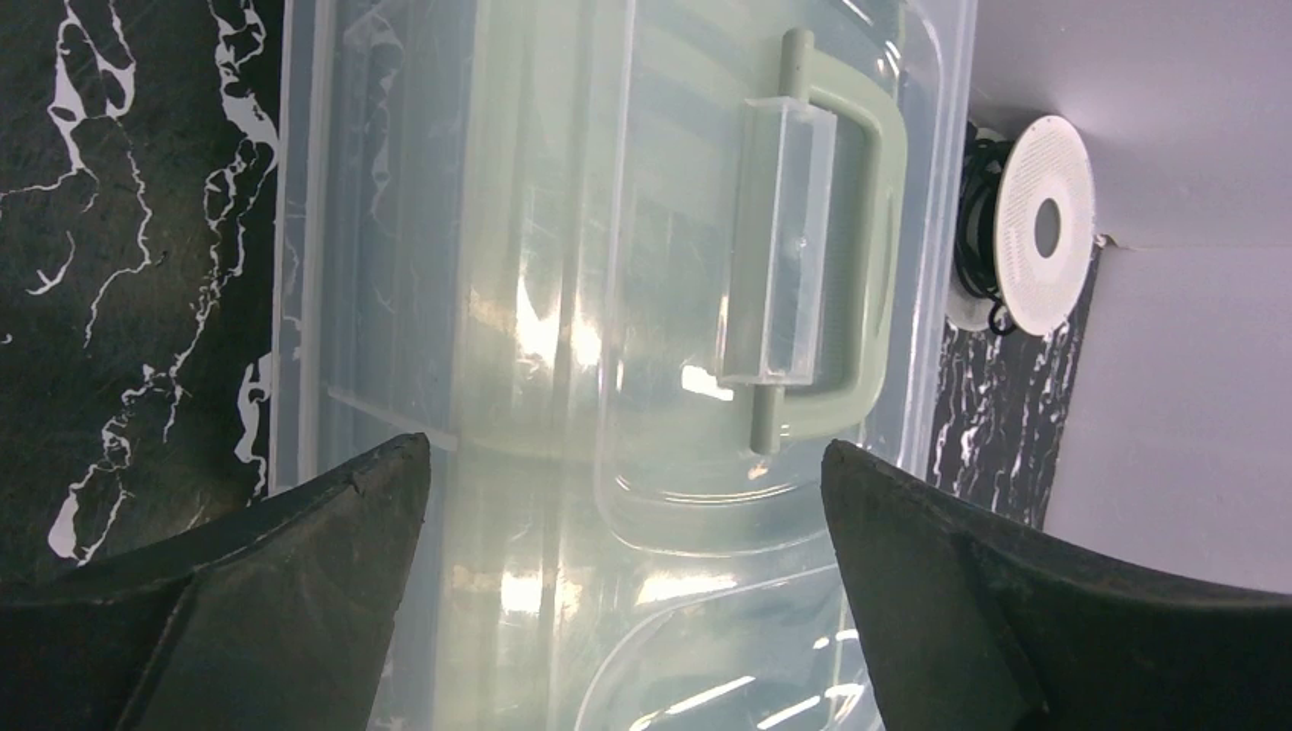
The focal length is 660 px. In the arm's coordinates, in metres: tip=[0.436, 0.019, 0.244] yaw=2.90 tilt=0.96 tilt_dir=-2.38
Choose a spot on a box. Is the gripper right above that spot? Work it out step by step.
Box: at (534, 351)
Going straight down, the gripper lands at: (582, 437)
Error right in the image ~ -0.013 m
Error up in the image ~ 0.022 m
Image right, in the arm's axes = (cos(yaw), sin(yaw)) = (cos(2.90), sin(2.90)) = (-0.971, 0.239)
Image up, in the arm's axes = (-sin(yaw), cos(yaw)) = (-0.239, -0.971)
Move = error right * image right + error up * image up = -0.013 * (-0.971, 0.239) + 0.022 * (-0.239, -0.971) = (0.007, -0.024) m
Goal = tip + move = (0.436, 0.019) + (0.007, -0.024) = (0.443, -0.005) m
Length of the move = sqrt(0.007**2 + (-0.024)**2) = 0.025 m
Lined up (within 0.02 m)? 0.025 >= 0.02, so no
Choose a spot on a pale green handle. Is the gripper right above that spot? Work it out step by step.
Pale green handle: at (881, 244)
Going straight down, the gripper lands at: (582, 437)
Error right in the image ~ 0.111 m
Error up in the image ~ 0.051 m
Image right, in the arm's axes = (cos(yaw), sin(yaw)) = (cos(2.90), sin(2.90)) = (-0.971, 0.239)
Image up, in the arm's axes = (-sin(yaw), cos(yaw)) = (-0.239, -0.971)
Move = error right * image right + error up * image up = 0.111 * (-0.971, 0.239) + 0.051 * (-0.239, -0.971) = (-0.120, -0.023) m
Goal = tip + move = (0.436, 0.019) + (-0.120, -0.023) = (0.316, -0.004) m
Length of the move = sqrt((-0.120)**2 + (-0.023)**2) = 0.122 m
Lined up (within 0.02 m)? 0.122 >= 0.02, so no
